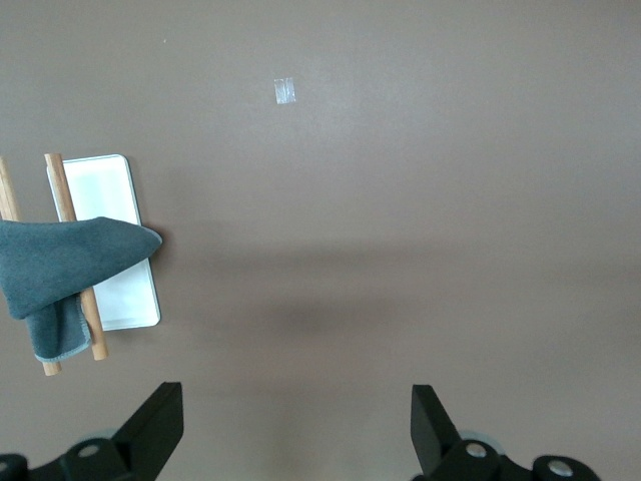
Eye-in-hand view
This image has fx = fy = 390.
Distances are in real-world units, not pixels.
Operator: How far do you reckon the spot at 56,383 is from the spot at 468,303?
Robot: Around 621 millimetres
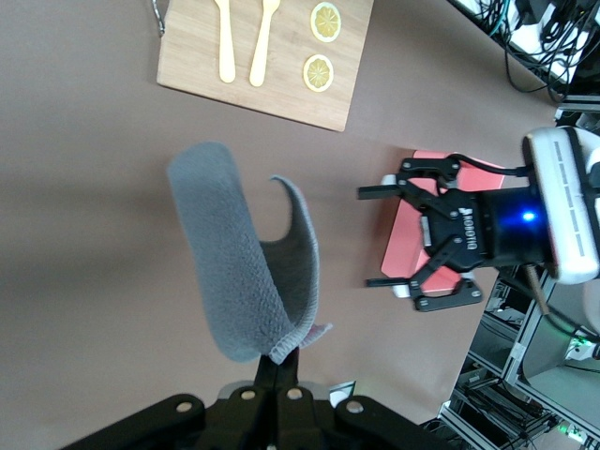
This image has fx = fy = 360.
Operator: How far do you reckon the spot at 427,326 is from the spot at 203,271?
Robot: Around 1036 millimetres
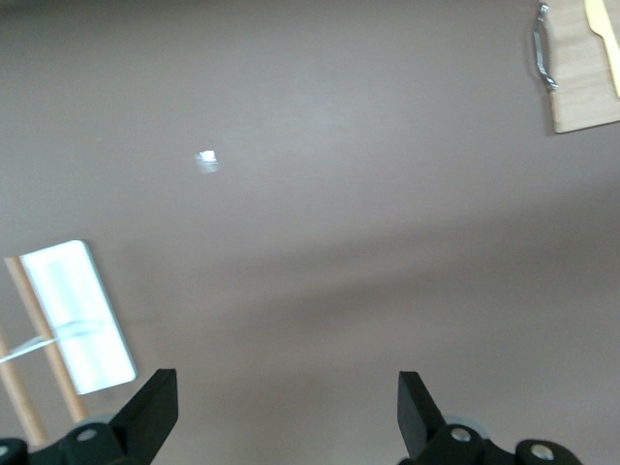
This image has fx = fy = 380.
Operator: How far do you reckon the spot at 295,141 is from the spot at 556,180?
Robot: Around 386 millimetres
